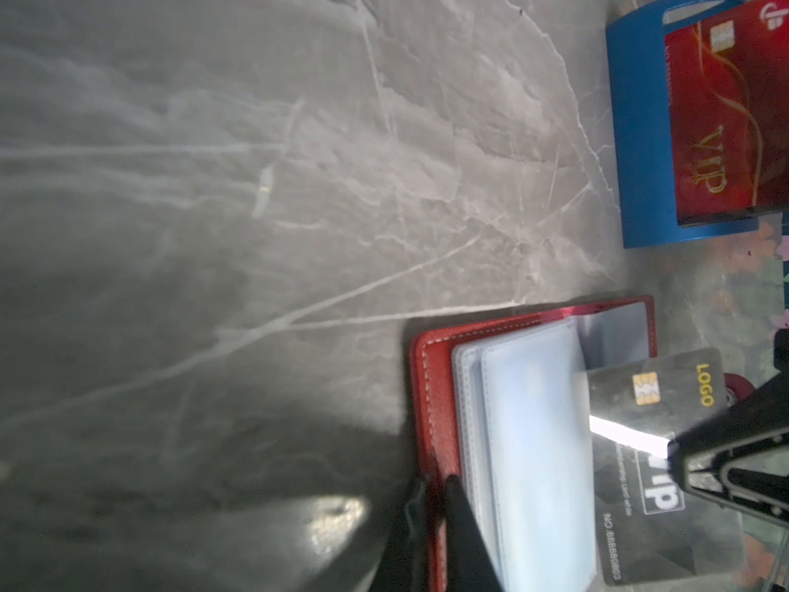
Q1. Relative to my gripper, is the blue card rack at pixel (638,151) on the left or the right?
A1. Right, as far as I can tell.

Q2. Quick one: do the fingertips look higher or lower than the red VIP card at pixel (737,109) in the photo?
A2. In the photo, the fingertips appear lower than the red VIP card at pixel (737,109).

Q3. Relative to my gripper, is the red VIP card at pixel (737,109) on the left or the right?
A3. Right, as far as I can tell.

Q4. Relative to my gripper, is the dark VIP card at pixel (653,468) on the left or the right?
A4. Right, as far as I can tell.

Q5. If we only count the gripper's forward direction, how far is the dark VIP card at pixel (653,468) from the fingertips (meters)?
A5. 0.026 m.

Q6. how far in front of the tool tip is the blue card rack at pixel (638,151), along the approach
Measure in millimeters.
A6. Something like 117 mm.

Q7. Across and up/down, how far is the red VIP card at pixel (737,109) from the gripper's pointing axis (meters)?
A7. The in-plane displacement from the gripper axis to the red VIP card at pixel (737,109) amounts to 0.135 m to the right and 0.091 m up.

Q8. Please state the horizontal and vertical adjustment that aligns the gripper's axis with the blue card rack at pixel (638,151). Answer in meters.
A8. You'd move 0.097 m to the right and 0.073 m up.

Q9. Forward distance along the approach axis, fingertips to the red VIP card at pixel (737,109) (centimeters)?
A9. 11.2 cm from the fingertips.

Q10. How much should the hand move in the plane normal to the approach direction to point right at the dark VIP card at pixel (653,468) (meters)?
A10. The in-plane displacement from the gripper axis to the dark VIP card at pixel (653,468) amounts to 0.081 m to the right and 0.024 m down.

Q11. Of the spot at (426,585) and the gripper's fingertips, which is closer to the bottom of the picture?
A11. The spot at (426,585) is closer to the bottom edge than the gripper's fingertips.

